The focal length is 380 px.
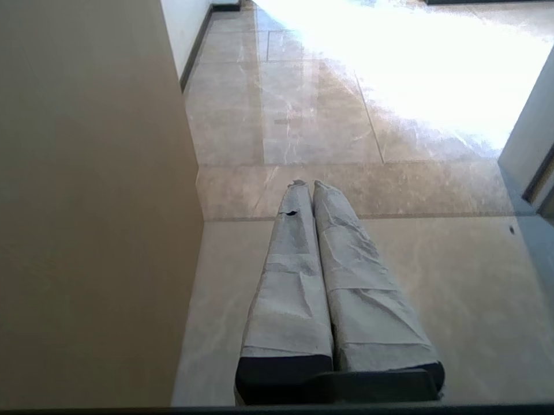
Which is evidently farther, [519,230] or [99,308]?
[519,230]

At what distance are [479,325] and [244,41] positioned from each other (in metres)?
1.778

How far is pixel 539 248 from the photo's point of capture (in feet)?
3.172

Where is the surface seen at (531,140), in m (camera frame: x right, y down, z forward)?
(0.717, -0.189, 1.060)

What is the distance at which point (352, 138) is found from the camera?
1352mm

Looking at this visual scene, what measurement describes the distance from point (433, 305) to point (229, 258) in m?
0.505

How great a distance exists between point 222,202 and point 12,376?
2.743 ft

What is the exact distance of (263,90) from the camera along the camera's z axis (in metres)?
1.626

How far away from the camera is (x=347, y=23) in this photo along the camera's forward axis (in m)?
2.186

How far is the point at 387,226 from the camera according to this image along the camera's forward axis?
1.040 m

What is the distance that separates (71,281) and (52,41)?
24.9 centimetres

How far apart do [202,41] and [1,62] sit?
191.8 centimetres

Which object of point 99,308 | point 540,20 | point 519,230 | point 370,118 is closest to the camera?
point 99,308

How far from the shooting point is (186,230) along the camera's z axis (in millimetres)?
873

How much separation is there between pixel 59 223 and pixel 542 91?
1.170 meters

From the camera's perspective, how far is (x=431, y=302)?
0.865 meters

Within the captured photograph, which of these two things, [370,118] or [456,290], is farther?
[370,118]

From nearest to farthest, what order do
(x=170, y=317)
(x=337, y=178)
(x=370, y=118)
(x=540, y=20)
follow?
(x=170, y=317) < (x=337, y=178) < (x=370, y=118) < (x=540, y=20)

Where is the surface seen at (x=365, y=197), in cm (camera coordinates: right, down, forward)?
(26.2, -2.9, 112.9)

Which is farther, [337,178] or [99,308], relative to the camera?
[337,178]

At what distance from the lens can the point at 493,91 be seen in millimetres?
1563

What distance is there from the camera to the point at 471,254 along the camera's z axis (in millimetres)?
961

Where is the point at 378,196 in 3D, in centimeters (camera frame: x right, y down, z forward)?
(30.4, -3.3, 113.1)
